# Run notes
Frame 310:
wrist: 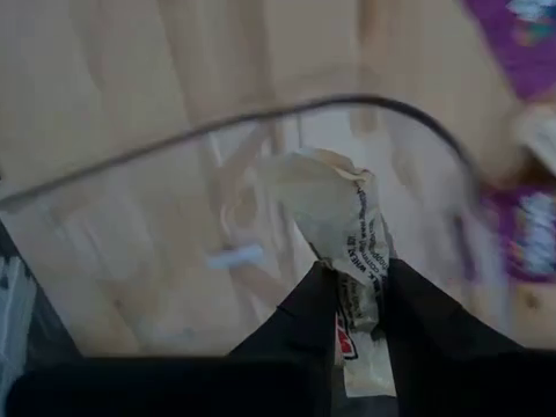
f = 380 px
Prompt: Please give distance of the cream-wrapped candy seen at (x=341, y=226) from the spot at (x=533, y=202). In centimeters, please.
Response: 14.3 cm

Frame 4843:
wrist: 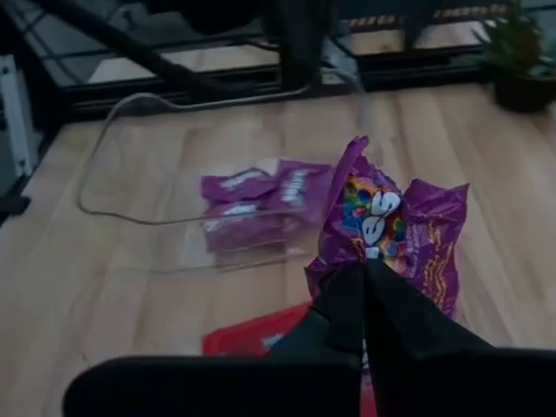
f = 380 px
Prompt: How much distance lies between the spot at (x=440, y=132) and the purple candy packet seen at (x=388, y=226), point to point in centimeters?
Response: 38.5 cm

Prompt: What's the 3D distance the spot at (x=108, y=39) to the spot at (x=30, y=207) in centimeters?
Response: 22.6 cm

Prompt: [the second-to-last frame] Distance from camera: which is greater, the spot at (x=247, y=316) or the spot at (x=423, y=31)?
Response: the spot at (x=247, y=316)

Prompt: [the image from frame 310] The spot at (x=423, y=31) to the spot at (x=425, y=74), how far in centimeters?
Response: 1.9 cm

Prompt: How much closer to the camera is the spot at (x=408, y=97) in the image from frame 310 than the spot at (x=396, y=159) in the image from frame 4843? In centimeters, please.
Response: 26.3 cm

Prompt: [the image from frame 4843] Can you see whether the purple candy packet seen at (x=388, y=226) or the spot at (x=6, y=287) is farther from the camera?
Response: the spot at (x=6, y=287)

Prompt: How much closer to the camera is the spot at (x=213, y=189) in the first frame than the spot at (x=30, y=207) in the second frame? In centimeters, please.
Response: 25.8 cm

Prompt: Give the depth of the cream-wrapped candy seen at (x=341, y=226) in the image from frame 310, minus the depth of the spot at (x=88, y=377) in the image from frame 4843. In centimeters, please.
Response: 5.4 cm

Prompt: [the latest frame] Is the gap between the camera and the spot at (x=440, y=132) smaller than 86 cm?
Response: yes

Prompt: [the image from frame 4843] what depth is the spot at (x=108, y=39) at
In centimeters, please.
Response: 49.2 cm

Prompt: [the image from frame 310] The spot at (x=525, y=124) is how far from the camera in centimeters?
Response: 17.5 cm

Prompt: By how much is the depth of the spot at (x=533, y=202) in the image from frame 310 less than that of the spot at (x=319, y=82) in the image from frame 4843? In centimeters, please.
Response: 36.8 cm

